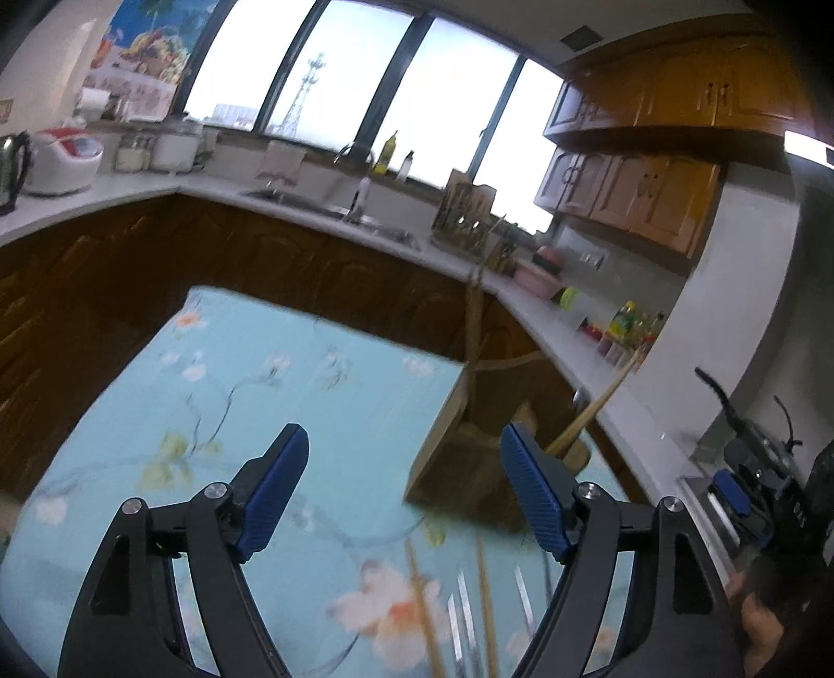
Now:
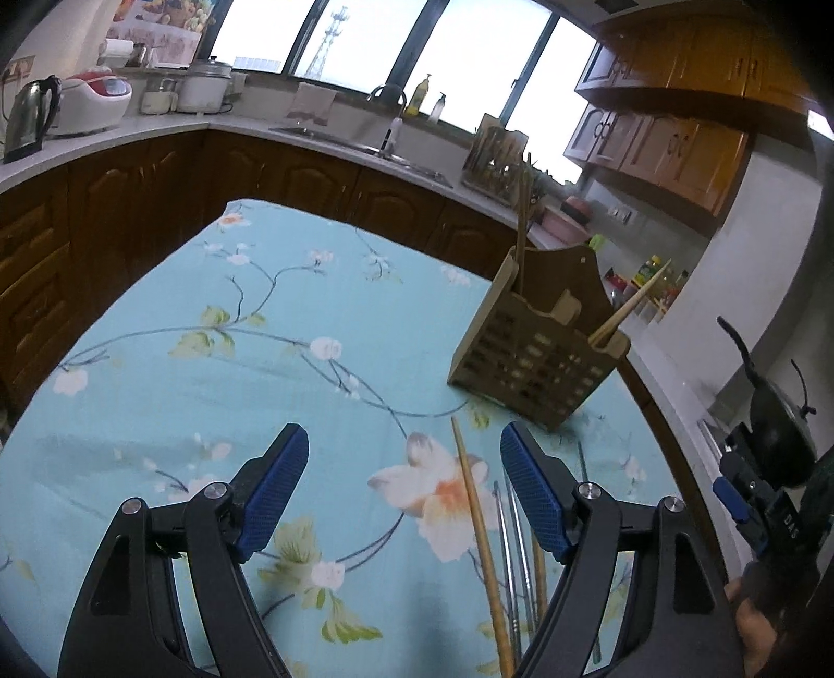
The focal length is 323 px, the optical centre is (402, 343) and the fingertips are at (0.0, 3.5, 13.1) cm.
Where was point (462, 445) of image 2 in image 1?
[416, 566]
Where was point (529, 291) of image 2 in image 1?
[482, 416]
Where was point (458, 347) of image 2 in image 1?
[415, 461]
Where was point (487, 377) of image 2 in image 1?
[442, 496]
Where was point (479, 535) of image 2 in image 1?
[432, 647]
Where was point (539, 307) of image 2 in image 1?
[492, 432]
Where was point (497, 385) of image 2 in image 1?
[454, 500]
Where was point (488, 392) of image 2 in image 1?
[445, 506]
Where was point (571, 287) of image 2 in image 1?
[529, 397]
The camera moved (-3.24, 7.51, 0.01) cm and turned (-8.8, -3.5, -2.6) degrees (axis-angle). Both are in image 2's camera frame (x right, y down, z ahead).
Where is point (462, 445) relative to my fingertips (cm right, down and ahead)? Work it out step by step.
In image 1: (416, 566)
Lens distortion: too large to triangulate
Estimated depth ≈ 27.0 cm
Right of the camera ≈ 5.3 cm
Down from the camera ≈ 8.9 cm
Offset = (right, down, depth) − fingertips = (5.3, 8.9, 27.0) − (0.0, 3.5, 13.1) = (5.3, 5.4, 13.9) cm
Between the fingers? no
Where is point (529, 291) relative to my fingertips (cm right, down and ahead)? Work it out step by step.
In image 1: (482, 416)
Lens distortion: too large to triangulate
Estimated depth ≈ 31.4 cm
Right of the camera ≈ 13.3 cm
Down from the camera ≈ -5.4 cm
Offset = (right, down, depth) − fingertips = (13.3, -5.4, 31.4) − (0.0, 3.5, 13.1) = (13.3, -8.9, 18.3) cm
Between the fingers? no
